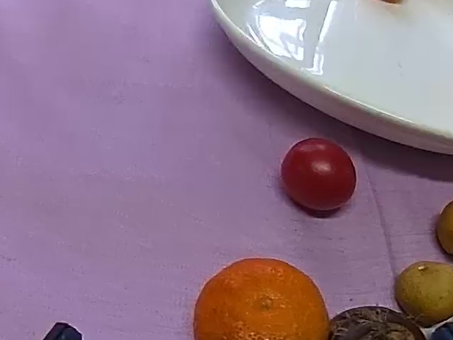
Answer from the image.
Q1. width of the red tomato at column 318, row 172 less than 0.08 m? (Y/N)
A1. Y.

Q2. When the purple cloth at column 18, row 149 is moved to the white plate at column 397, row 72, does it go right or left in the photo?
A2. right

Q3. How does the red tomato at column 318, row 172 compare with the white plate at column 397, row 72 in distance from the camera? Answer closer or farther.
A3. closer

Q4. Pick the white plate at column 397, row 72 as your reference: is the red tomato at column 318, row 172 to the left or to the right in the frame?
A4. left

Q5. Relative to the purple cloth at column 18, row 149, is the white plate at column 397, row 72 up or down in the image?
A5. up

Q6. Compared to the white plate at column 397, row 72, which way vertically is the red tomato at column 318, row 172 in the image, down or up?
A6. down

